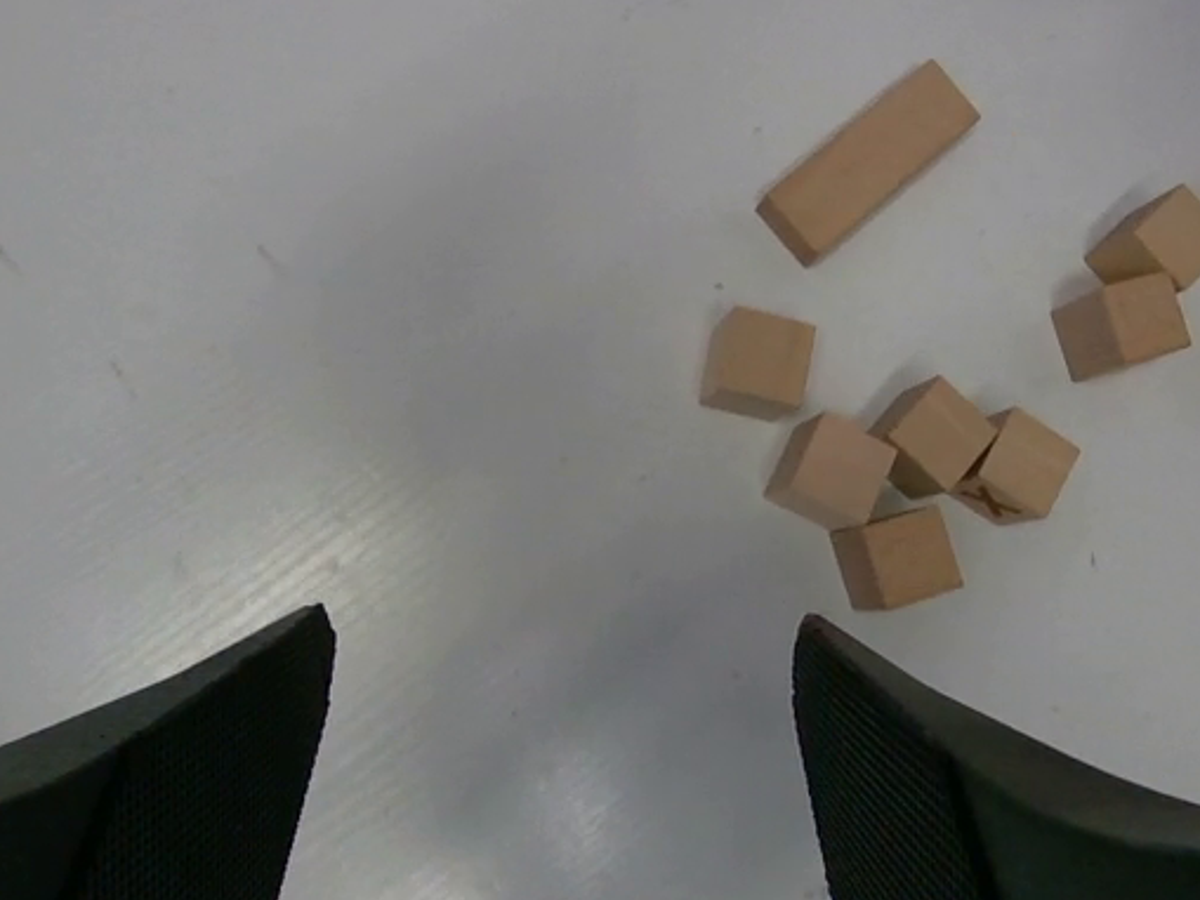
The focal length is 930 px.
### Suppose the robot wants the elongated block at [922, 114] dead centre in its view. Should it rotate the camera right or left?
right

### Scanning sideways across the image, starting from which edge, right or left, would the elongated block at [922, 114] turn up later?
left

